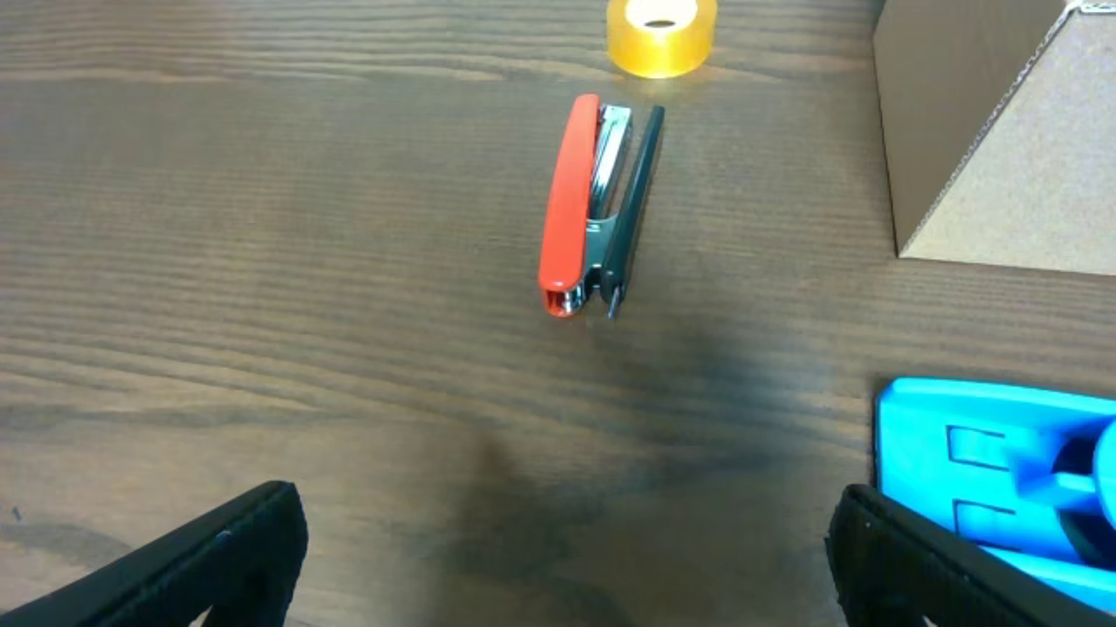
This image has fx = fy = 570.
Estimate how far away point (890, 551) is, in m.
0.080
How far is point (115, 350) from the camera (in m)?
0.227
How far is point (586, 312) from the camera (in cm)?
21.3
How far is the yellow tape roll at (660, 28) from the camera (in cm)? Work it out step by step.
True size ≈ 5.0 cm
Opposite edges: (607, 39), (712, 39)
Size in pixels = 712 - 607 = 105 px
Depth = focal length * true size / size in pixels = 570 * 5.0 / 105 = 27.1 cm
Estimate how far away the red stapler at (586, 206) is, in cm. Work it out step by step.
True size ≈ 3.6 cm
Opposite edges: (550, 199), (640, 218)
Size in pixels = sqrt((640 - 550)^2 + (218 - 199)^2) = 92 px
Depth = focal length * true size / size in pixels = 570 * 3.6 / 92 = 22.3 cm
